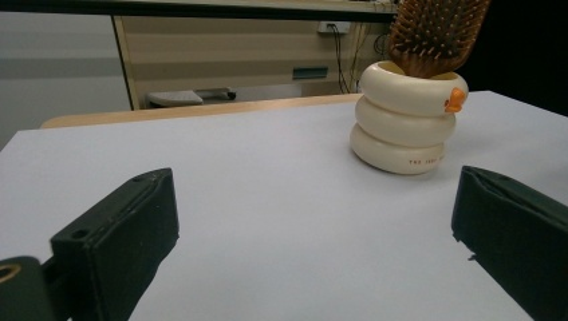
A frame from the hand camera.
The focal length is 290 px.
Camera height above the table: 160 millimetres
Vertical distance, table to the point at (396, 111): 67 millimetres
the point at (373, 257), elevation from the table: 0 millimetres
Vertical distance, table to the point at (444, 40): 128 millimetres
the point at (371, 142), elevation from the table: 28 millimetres
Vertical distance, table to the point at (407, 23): 139 millimetres
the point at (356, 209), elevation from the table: 0 millimetres
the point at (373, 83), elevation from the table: 87 millimetres
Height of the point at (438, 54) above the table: 116 millimetres
